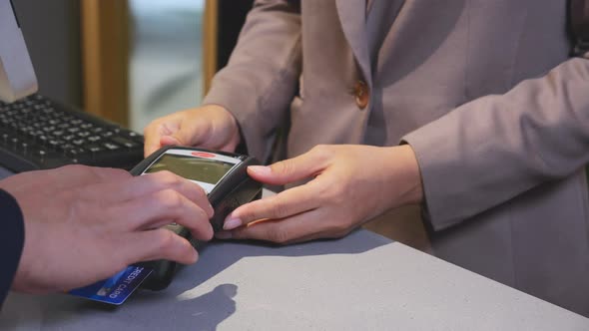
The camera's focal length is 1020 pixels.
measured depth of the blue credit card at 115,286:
30.2 in.
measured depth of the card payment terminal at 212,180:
34.4 in.
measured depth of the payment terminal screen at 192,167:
35.4 in.
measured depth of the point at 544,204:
41.2 in.
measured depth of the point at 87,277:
28.7 in.
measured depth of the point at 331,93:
44.0 in.
